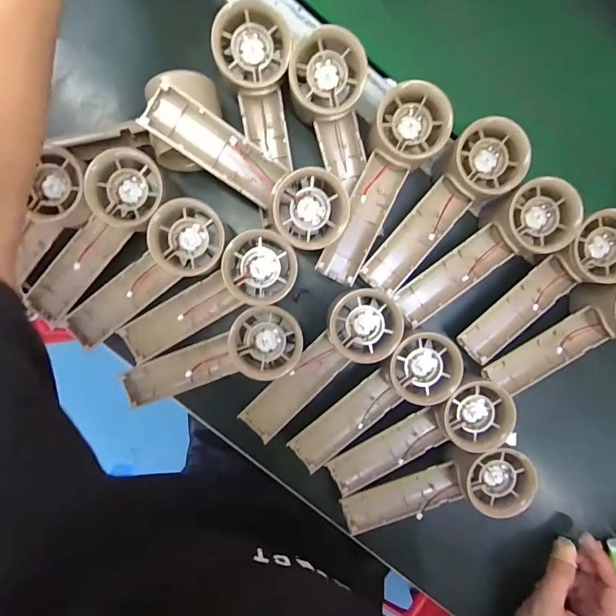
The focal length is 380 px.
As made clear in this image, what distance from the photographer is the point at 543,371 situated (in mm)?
325

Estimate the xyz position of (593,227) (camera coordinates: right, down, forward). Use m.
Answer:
(0.227, -0.064, 0.301)

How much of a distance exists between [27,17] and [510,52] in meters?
0.55

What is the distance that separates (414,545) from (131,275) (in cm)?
38.8

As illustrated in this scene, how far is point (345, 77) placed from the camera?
0.28 meters

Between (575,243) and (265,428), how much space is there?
0.960ft

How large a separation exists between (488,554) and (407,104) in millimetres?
422

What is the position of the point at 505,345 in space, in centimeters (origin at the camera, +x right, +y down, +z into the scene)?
(16.8, 3.2, 32.1)

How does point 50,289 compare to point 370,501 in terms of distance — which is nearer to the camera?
point 50,289

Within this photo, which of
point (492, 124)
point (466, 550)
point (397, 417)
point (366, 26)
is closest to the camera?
point (492, 124)

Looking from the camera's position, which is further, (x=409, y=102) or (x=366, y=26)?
(x=366, y=26)

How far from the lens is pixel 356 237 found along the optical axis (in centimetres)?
31.9

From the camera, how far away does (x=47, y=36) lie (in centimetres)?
22.8

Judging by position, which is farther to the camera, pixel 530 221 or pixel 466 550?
pixel 466 550

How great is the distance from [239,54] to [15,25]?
0.14 m

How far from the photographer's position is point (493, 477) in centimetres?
31.4

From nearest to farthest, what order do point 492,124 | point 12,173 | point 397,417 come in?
1. point 12,173
2. point 492,124
3. point 397,417

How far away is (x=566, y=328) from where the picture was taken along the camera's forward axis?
325 mm

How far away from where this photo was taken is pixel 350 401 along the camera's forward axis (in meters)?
0.33

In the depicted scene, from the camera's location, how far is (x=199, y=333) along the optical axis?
1.041 ft

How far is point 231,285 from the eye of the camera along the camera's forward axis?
290 millimetres

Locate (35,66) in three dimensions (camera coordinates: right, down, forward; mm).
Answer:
(-162, -144, 224)

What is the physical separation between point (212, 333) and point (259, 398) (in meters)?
0.07
